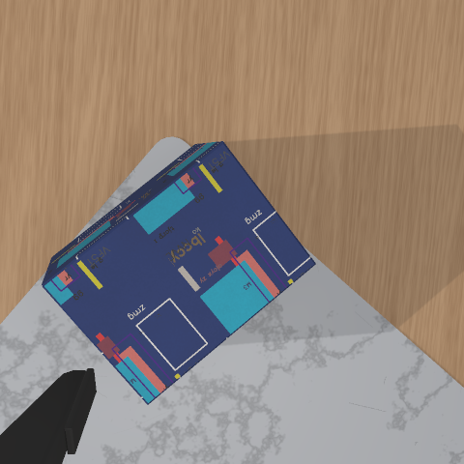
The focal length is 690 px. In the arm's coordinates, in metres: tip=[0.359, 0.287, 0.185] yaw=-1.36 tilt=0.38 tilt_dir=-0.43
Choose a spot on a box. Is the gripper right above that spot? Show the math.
Box: pixel (176, 268)
Spot straight below the gripper: (177, 240)
Gap right in the picture ≈ 0.000 m
Gap up in the picture ≈ -0.011 m
Picture right, in the arm's axes = (cos(yaw), sin(yaw)) = (cos(-1.36), sin(-1.36)) = (0.209, -0.978)
Picture up, in the arm's axes = (-sin(yaw), cos(yaw)) = (0.978, 0.209)
Move = gap right × picture right + gap up × picture up = 0.000 × (0.209, -0.978) + (-0.011) × (0.978, 0.209) = (-0.011, -0.002) m
Target = tip + move = (0.359, 0.287) + (-0.011, -0.002) = (0.348, 0.285) m
Length of the move = √((-0.011)² + (-0.002)²) = 0.011 m
Lined up (within 0.02 m)? 0.011 < 0.02, so yes
